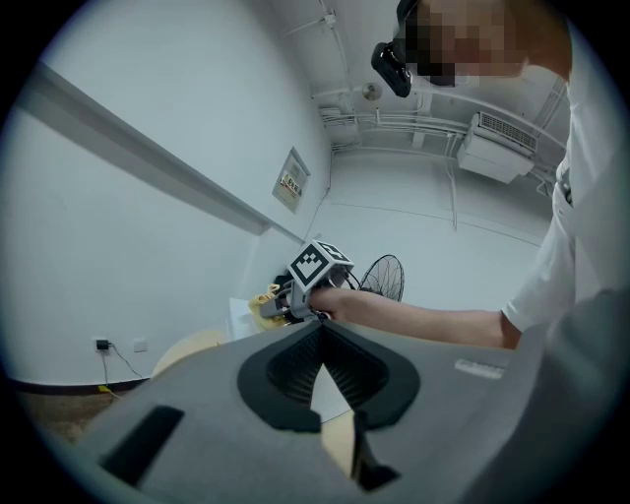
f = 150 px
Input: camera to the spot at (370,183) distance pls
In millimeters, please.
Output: 1861 millimeters
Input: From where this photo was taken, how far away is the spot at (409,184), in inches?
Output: 66.5 inches
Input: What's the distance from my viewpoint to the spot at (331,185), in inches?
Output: 80.9 inches
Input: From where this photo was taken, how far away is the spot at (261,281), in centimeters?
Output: 136.7 centimeters
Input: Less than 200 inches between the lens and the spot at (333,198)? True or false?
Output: True
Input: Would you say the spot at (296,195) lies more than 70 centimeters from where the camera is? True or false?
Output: True
